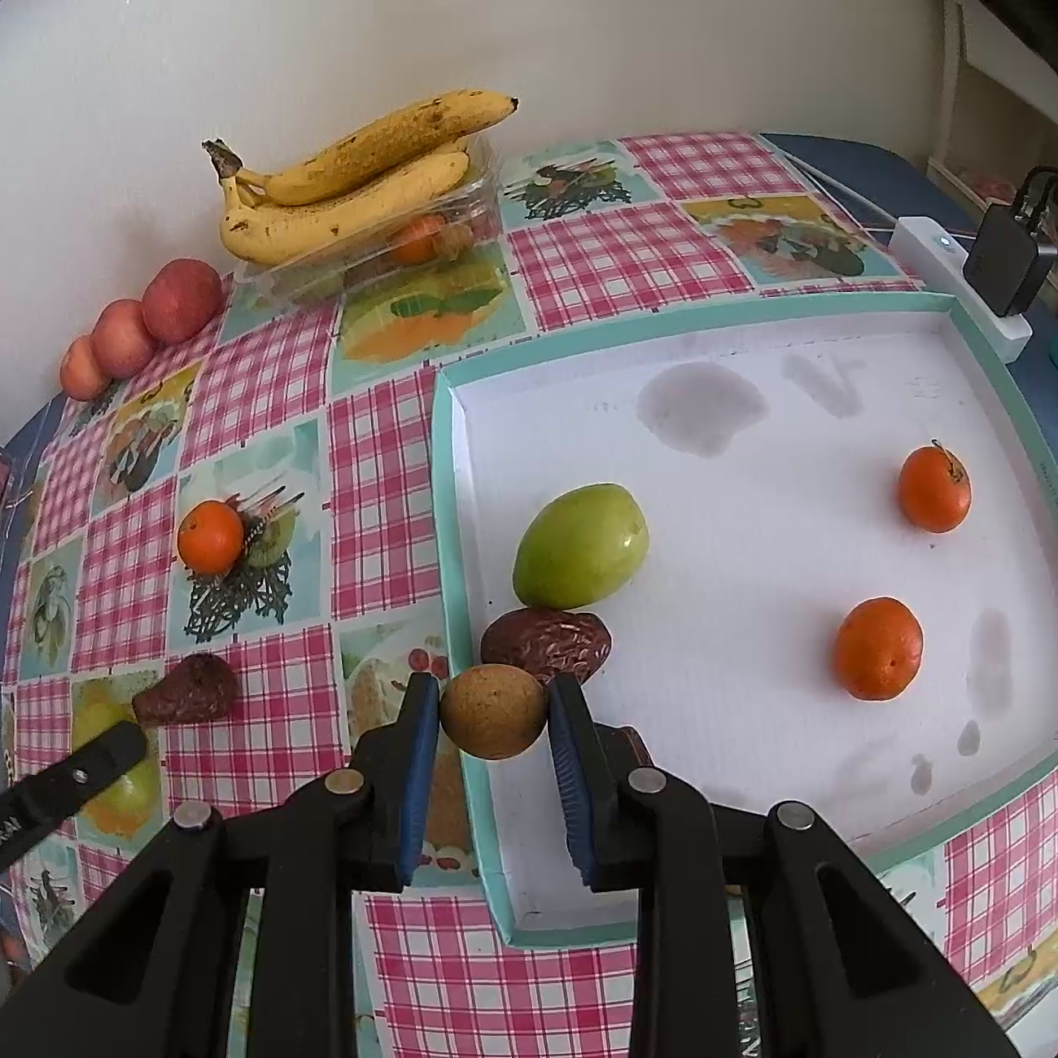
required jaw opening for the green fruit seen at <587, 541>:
5 cm.
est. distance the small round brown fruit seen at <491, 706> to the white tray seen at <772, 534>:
14 cm.
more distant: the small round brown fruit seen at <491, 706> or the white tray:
The white tray.
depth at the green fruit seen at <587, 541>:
16 cm.
